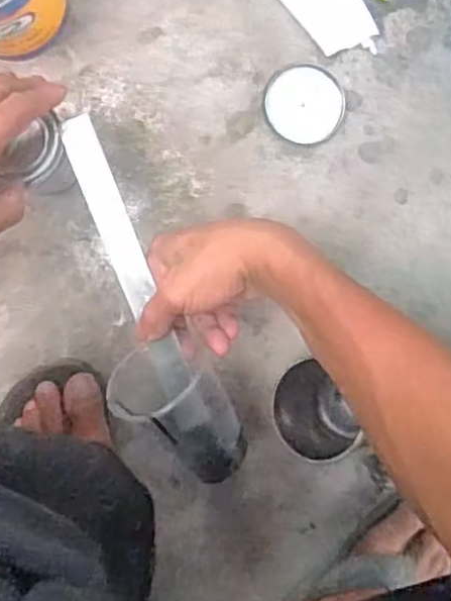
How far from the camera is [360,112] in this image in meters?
0.598

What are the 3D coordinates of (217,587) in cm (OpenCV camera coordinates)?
(-0.6, 26.8, 66.0)

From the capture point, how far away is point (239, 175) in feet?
1.966

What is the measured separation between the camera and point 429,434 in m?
0.351

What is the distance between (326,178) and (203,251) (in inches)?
8.95

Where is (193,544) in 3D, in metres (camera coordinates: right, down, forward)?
(-0.029, 0.226, 0.650)

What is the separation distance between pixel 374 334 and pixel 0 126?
259 mm

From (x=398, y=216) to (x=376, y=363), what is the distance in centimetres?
28.4

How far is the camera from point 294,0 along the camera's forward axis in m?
0.581

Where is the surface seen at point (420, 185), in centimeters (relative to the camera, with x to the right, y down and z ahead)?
(19.2, -11.3, 61.6)

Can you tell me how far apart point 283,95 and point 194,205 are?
133mm

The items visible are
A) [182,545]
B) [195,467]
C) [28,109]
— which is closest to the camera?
[28,109]

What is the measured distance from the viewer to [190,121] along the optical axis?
1.946 ft

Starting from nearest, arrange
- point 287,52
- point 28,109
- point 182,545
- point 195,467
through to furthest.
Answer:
point 28,109
point 195,467
point 287,52
point 182,545

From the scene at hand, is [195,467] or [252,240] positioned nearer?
[252,240]

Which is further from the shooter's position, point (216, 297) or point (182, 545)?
point (182, 545)

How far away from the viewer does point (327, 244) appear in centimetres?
61.0

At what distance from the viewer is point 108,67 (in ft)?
1.918

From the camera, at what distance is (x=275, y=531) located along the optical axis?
0.659 meters

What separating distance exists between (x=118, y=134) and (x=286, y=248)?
254 mm

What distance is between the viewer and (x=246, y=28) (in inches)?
22.79

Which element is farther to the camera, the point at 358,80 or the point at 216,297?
the point at 358,80

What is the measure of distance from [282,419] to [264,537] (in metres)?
0.181
